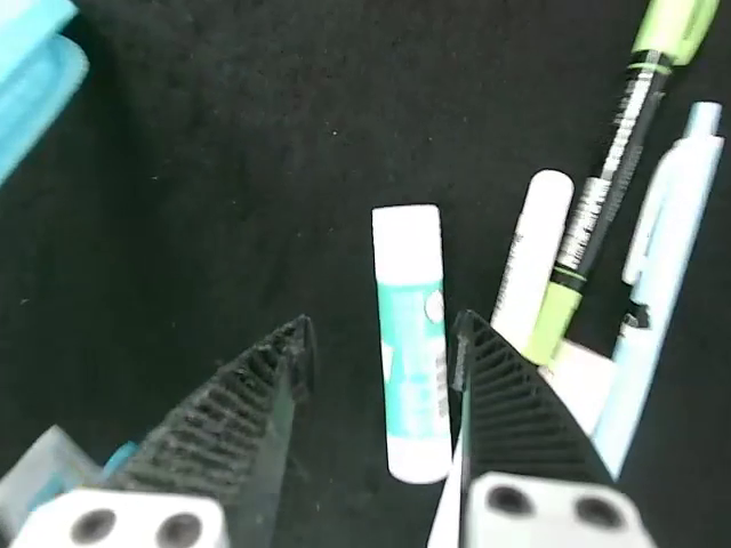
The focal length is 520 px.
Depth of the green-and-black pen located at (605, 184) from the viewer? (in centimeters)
About 15.8 centimeters from the camera.
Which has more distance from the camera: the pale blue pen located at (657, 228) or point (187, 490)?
The farther one is the pale blue pen located at (657, 228).
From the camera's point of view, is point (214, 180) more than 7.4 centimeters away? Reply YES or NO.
YES
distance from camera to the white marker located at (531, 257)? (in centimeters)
Around 16.0 centimeters.
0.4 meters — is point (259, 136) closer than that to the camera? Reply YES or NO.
YES
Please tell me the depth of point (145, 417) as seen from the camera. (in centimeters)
Roughly 17.4 centimeters.
